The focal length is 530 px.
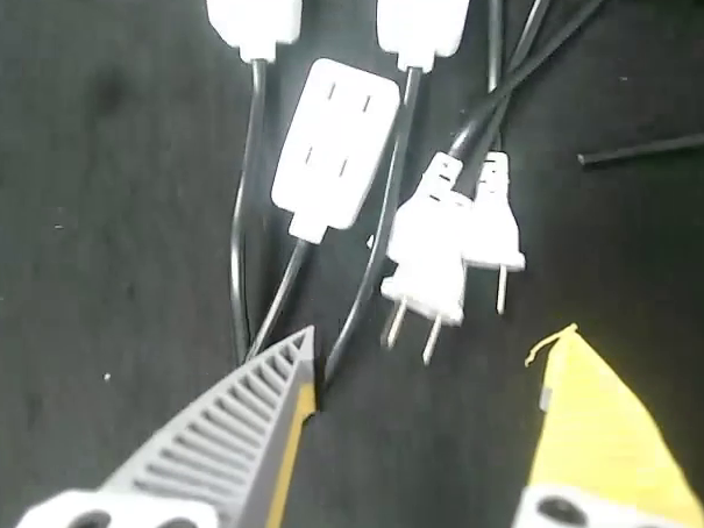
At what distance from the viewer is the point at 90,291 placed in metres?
0.195

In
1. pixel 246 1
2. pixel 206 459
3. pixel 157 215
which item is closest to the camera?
pixel 206 459

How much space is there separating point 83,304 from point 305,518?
4.42 inches

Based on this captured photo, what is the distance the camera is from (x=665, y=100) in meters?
0.176

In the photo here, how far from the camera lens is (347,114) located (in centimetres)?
16.7

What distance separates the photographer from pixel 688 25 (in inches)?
6.89

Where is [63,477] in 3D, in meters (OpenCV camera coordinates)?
(-0.108, 0.080, 0.198)

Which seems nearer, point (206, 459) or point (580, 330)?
point (206, 459)

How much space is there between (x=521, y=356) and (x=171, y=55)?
163mm

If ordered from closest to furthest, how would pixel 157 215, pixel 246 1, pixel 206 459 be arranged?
pixel 206 459
pixel 246 1
pixel 157 215

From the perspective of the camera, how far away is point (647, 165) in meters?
0.177

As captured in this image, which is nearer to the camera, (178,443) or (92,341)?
(178,443)

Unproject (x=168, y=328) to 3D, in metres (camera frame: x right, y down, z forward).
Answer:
(-0.067, 0.024, 0.193)

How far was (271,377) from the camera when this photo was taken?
4.24 inches

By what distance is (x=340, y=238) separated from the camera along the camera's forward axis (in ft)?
0.611

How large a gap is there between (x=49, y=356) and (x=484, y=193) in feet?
0.550

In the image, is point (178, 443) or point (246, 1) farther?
point (246, 1)

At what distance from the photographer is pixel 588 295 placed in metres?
0.180

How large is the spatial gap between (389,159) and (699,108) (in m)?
0.103

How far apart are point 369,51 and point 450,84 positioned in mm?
30

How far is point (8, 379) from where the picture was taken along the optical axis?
19.9 centimetres

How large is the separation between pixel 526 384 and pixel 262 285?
98 mm

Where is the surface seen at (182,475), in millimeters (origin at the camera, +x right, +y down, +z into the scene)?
(-26, 33, 82)
